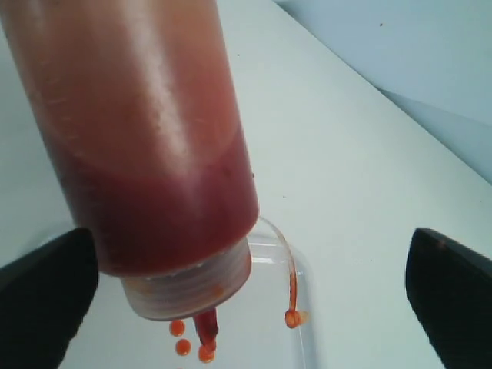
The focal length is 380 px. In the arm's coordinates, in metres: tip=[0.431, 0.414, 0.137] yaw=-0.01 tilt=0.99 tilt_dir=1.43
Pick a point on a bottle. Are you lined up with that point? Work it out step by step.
Bottle: at (127, 81)
Spot straight below the gripper: (194, 358)
Gap right in the image ≈ -0.043 m
Gap up in the image ≈ 0.037 m
Image right, in the arm's axes = (cos(yaw), sin(yaw)) = (cos(-0.01), sin(-0.01)) = (1.000, -0.010)
Image up, in the arm's axes = (-sin(yaw), cos(yaw)) = (0.010, 1.000)
Move = gap right × image right + gap up × image up = -0.043 × (1.000, -0.010) + 0.037 × (0.010, 1.000) = (-0.043, 0.037) m
Goal = tip + move = (0.431, 0.414) + (-0.043, 0.037) = (0.388, 0.451) m
Length of the move = √((-0.043)² + 0.037²) = 0.057 m
Lined up (within 0.02 m)? 0.057 ≥ 0.02, so no
